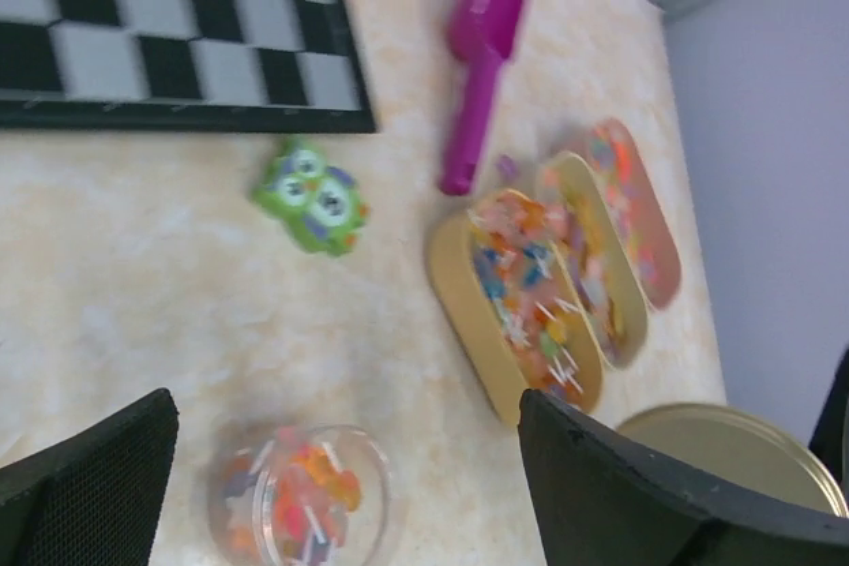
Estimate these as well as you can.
the gold lid at [709, 435] ahead of fingertips along the gripper's axis (millimeters)	23
the chessboard at [123, 64] distance from viewpoint (millimeters)	293
lateral correction for the chessboard at [123, 64] (millimeters; use signs: + is right)	-113
range to the scoop at [484, 37] from gripper tips (millimeters)	408
L/R offset from the fingertips to the gold lid at [709, 435] (millimeters; count right as positive)	128
